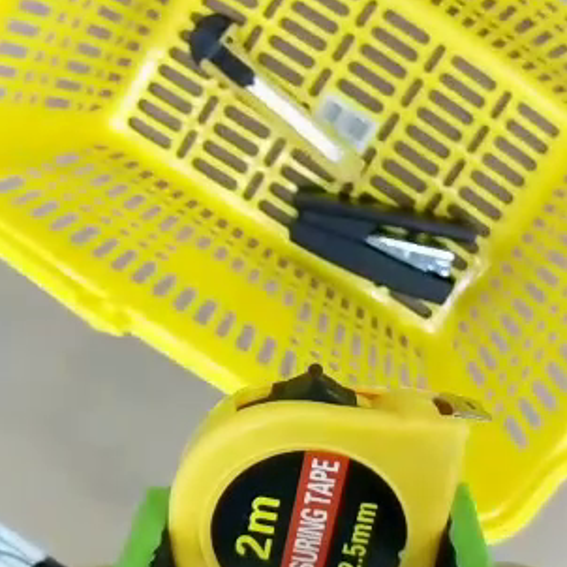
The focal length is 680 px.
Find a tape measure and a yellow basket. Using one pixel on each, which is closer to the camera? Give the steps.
Tape measure: pixel (316, 487), depth ≈ 11.9 cm
Yellow basket: pixel (545, 102), depth ≈ 42.4 cm
Depths: 11.9 < 42.4
Answer: tape measure
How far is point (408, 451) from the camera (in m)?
0.12
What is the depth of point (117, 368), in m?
0.50
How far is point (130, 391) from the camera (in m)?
0.51
